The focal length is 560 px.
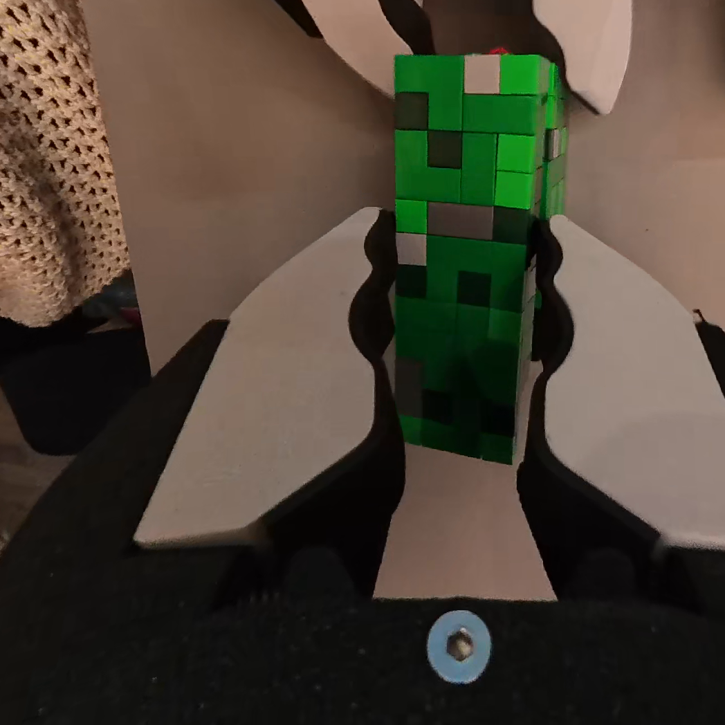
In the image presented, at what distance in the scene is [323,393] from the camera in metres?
0.08

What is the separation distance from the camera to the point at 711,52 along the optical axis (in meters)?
0.14

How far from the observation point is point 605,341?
0.275ft

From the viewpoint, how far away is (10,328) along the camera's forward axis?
0.51m

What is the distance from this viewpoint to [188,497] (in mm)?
74

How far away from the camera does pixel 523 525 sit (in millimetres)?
241

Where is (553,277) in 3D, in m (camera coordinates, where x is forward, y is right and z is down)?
(0.097, 0.036, -0.016)

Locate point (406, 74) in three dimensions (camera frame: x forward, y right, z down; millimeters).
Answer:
(114, 10, -64)

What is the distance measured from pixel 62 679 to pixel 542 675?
43 millimetres

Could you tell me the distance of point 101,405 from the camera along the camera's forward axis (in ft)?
1.61

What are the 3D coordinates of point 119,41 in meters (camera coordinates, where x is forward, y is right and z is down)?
(0.223, -0.094, -0.129)

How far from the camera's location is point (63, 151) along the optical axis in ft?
0.94

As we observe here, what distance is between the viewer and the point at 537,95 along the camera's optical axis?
103 mm
